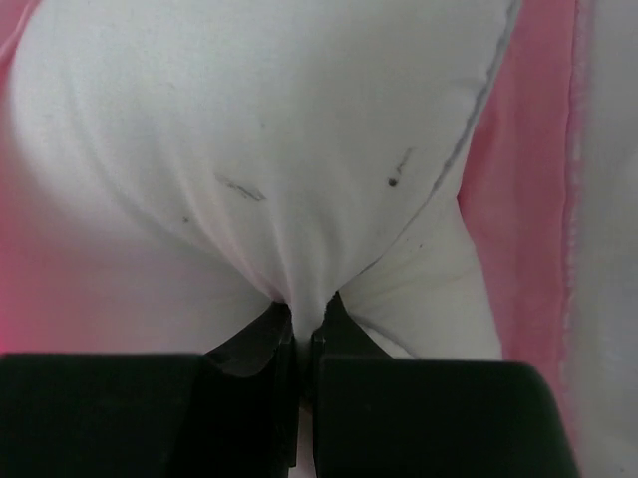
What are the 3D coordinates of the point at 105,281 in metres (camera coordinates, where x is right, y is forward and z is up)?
(-0.082, 0.144, -0.017)

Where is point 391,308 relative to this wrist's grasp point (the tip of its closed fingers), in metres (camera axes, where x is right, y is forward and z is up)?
(0.028, -0.017, -0.005)

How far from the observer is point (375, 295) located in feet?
0.43

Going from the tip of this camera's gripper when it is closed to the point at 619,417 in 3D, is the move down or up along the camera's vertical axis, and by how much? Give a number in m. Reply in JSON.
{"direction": "down", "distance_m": 0.058}

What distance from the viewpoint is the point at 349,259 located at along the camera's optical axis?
5.18 inches

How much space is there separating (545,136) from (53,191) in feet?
0.60

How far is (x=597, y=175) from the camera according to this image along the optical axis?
0.483 ft

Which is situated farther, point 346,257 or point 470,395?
point 346,257

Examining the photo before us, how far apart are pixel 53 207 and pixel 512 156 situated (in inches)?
6.78

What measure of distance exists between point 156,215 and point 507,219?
0.433 feet

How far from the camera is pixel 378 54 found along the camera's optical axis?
0.13 meters

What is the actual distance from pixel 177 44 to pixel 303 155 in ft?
0.19

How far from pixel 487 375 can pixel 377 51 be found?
122 mm

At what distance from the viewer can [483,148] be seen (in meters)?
0.15

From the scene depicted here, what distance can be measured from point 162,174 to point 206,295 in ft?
0.15

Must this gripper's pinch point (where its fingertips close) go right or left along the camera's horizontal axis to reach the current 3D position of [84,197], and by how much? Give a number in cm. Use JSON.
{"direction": "left", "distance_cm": 8.2}

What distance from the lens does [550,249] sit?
155 mm

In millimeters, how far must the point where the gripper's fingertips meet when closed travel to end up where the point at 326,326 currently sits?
55

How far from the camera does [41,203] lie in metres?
0.14

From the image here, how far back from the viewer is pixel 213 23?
0.13 m

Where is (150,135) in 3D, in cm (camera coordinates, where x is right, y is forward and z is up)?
(-6.2, 13.6, 3.5)

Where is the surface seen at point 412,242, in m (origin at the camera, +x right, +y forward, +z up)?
(0.029, 0.135, -0.002)

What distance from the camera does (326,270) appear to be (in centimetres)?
12.9

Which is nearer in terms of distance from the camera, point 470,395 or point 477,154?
point 470,395
